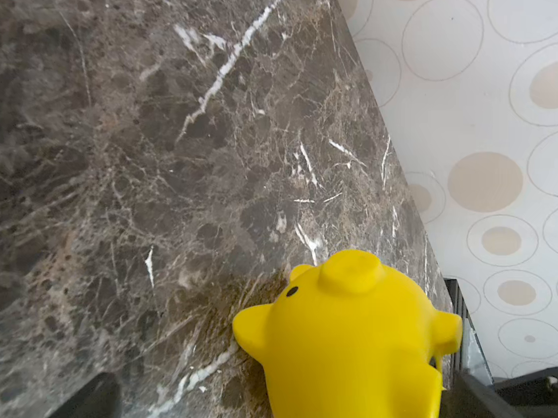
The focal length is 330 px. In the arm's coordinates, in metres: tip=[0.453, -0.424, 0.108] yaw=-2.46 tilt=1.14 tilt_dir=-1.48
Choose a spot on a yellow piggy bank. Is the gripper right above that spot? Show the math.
Yellow piggy bank: at (346, 341)
Going straight down, the gripper lands at: (130, 375)
Offset right in the image ≈ 0.060 m
Offset up in the image ≈ 0.013 m
Image right, in the arm's axes = (cos(yaw), sin(yaw)) = (cos(-2.46), sin(-2.46)) = (-0.777, -0.630)
Image up, in the arm's axes = (-sin(yaw), cos(yaw)) = (0.630, -0.777)
Move = offset right × image right + offset up × image up = 0.060 × (-0.777, -0.630) + 0.013 × (0.630, -0.777) = (-0.038, -0.048) m
Goal = tip + move = (0.453, -0.424) + (-0.038, -0.048) = (0.415, -0.472) m
Length of the move = √((-0.038)² + (-0.048)²) = 0.061 m
Lined up (within 0.02 m)? 0.061 ≥ 0.02, so no
